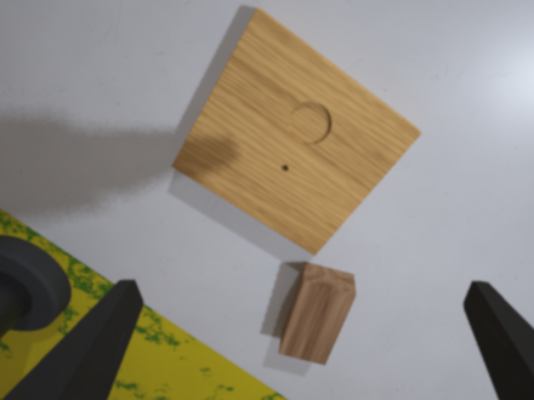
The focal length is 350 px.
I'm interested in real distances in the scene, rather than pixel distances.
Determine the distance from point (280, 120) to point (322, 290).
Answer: 0.125m
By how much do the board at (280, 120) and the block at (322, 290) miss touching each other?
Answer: 0.017m
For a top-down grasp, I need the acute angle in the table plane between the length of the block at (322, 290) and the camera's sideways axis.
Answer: 77 deg
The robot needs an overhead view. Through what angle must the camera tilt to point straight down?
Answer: 26 deg
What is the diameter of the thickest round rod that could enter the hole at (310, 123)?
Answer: 0.026m
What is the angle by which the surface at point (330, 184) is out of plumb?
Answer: 90 deg
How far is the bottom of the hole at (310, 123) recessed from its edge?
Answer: 0.003m
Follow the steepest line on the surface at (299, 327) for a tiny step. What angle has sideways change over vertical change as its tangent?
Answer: 90 deg
